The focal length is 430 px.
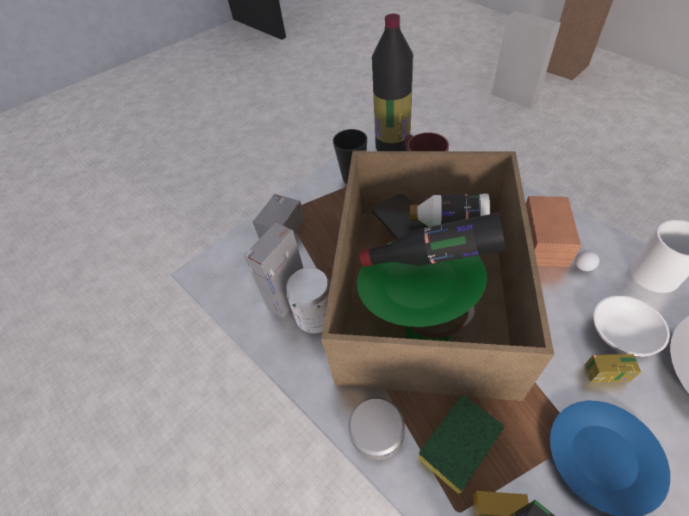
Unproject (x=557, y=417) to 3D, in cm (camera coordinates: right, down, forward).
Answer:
(31.8, 23.9, 63.5)

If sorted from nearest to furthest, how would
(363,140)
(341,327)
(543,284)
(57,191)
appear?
(341,327) → (543,284) → (363,140) → (57,191)

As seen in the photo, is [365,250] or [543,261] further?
[543,261]

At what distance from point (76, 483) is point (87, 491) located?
52 millimetres

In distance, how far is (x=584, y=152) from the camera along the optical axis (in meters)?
2.096

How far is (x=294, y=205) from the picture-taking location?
902 millimetres

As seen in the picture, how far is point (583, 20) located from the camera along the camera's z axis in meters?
2.246

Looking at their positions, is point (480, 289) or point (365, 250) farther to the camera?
point (365, 250)

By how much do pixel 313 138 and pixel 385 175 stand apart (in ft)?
5.305

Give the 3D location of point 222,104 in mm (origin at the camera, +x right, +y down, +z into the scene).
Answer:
(-764, -964, 2665)

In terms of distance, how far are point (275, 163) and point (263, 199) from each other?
0.271 metres

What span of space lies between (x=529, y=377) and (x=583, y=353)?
17.9 centimetres

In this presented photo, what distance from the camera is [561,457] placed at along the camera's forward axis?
1.986ft

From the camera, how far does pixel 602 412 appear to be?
637mm

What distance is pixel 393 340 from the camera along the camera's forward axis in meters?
0.569

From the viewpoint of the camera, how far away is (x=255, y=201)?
209.7cm

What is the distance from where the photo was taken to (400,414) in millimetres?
642
